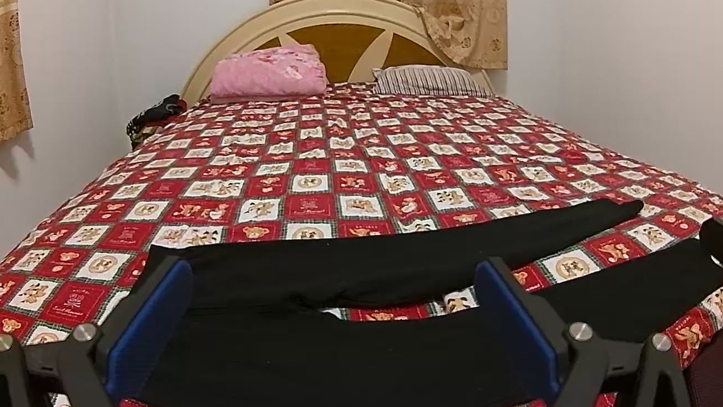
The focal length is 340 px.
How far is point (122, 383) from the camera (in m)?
0.060
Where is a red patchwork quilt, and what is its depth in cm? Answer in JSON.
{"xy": [352, 161], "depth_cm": 81.5}
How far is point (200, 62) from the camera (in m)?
1.875
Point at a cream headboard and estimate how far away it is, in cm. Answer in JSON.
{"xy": [358, 34], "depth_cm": 184.2}
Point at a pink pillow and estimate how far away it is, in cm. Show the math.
Position in the image: (290, 71)
Endpoints: (211, 82), (324, 67)
Size in pixels = √((324 − 211)² + (82 − 67)²) = 114 px
Physical size ≈ 56.3 cm
Depth = focal length × physical size ÷ size in pixels = 340 × 56.3 ÷ 114 = 167.9 cm
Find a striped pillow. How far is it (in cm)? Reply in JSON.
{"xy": [398, 79], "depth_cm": 165.4}
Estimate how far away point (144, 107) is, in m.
1.970
